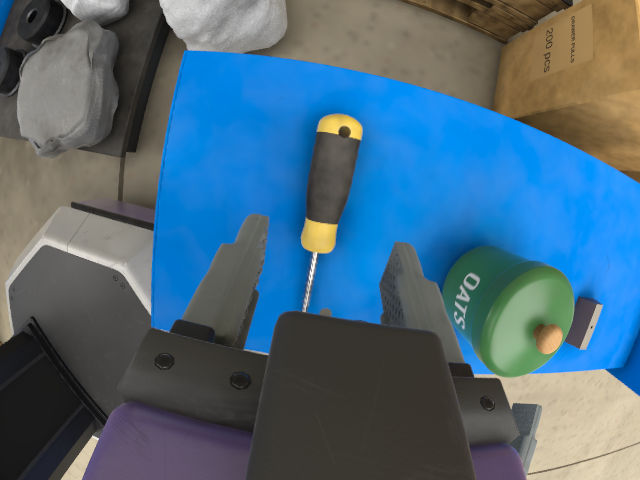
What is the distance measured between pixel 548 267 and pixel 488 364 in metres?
0.080

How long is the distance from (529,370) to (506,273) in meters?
0.082

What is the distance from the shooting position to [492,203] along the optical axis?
25.8cm

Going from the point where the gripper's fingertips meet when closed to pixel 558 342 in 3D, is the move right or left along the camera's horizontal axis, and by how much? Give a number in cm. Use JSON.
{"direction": "right", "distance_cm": 15.6}

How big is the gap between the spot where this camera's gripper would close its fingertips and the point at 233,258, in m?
0.056

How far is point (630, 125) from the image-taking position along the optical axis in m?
0.294

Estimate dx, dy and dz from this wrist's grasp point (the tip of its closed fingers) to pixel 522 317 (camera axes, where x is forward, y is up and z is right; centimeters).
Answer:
(2.4, -4.6, 13.2)

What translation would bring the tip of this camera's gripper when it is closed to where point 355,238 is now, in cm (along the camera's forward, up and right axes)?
(10.4, 0.7, 2.5)

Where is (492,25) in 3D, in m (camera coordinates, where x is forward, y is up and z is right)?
(0.510, 0.456, 0.367)

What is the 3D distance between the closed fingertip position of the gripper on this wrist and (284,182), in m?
0.111

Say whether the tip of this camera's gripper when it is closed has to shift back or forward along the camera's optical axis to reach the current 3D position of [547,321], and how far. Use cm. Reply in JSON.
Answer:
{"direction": "forward", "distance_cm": 2.4}

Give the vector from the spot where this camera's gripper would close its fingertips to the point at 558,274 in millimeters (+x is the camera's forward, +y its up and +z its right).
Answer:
(24, -18, 164)

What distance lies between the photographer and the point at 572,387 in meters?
0.758

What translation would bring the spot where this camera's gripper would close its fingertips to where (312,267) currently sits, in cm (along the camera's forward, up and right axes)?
(9.3, -1.5, -1.0)

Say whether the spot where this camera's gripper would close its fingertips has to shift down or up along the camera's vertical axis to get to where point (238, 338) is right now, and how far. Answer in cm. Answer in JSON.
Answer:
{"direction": "down", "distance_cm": 3.0}

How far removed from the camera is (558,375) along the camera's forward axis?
0.741 metres

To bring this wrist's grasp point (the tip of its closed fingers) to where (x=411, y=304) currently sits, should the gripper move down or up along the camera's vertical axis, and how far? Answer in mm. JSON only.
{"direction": "down", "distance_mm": 18}

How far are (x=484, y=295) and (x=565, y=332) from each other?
8.1 cm

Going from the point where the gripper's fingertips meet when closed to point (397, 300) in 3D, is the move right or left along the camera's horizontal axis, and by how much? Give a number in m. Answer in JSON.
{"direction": "right", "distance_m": 0.029}

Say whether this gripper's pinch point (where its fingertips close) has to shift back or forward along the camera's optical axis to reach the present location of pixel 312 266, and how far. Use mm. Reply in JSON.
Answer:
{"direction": "forward", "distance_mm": 93}
